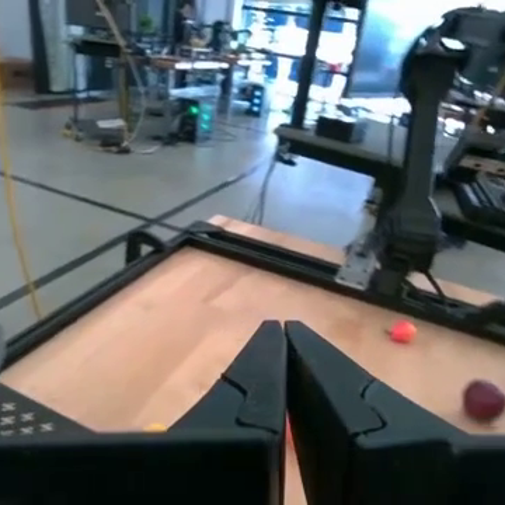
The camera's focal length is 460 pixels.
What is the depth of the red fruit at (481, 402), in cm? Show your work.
Actual span ≈ 4.5 cm
Endpoints: (469, 415), (497, 388)
Apparent span = √((497 − 469)² + (415 − 388)²) = 39 px
Depth = focal length × actual span / apparent span = 460 × 4.5 / 39 = 53.1 cm
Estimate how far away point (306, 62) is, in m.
1.23
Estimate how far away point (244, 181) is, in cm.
415.4
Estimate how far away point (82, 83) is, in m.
5.31
